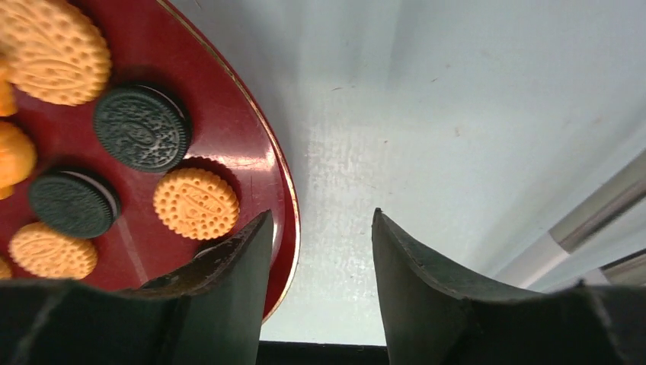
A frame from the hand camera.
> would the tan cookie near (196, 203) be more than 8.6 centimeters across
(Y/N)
N
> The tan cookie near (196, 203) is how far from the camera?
around 18.7 centimeters
